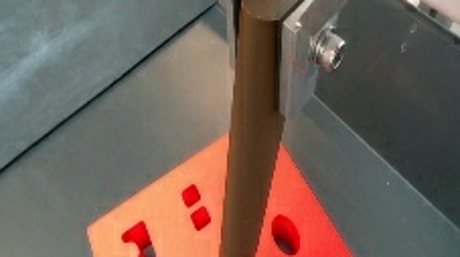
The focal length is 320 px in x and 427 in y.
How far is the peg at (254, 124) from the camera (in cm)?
15.4
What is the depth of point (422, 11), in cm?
34.7
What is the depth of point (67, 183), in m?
0.418
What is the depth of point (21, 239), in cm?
38.5
